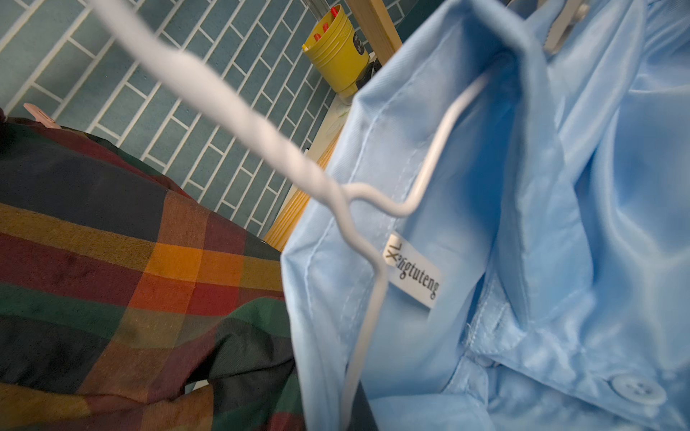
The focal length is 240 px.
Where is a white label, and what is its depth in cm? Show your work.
Pixel: (413, 273)
Edge pixels: (398, 287), (424, 256)
Size in the image = sqrt((424 - 398)**2 + (287 - 256)**2) = 40 px
Actual size ~ 1.4 cm
Distance from the camera = focal length * actual size / size in the image = 240 * 1.4 / 40 = 8.4 cm
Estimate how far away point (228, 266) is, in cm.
26.4
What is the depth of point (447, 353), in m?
0.110
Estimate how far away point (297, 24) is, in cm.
67.2
